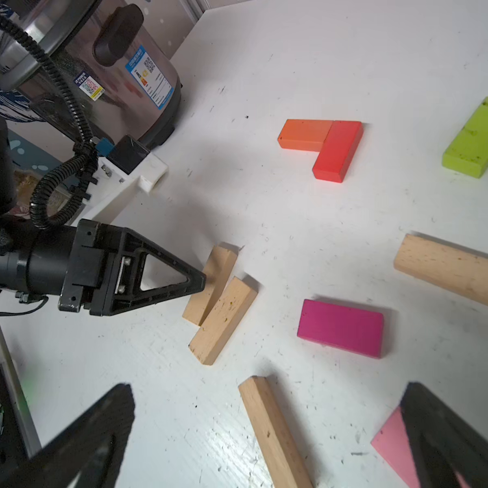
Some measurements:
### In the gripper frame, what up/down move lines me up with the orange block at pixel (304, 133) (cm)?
5.2 cm up

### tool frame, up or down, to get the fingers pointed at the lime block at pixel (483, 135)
up

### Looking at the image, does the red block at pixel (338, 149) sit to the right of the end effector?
yes

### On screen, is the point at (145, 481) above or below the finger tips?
below

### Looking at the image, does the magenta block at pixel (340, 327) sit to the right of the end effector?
yes

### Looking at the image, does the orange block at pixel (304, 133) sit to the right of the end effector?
yes

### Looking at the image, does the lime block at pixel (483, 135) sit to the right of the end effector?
yes

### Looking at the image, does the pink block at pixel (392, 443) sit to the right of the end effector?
yes

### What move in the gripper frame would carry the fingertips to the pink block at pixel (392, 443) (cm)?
7.4 cm to the right, 8.7 cm down, 3.4 cm forward

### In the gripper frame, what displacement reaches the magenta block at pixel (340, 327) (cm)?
5.2 cm to the right, 5.7 cm down, 9.4 cm forward

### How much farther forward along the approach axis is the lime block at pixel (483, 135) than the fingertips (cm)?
16.5 cm

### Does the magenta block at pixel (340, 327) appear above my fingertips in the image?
yes

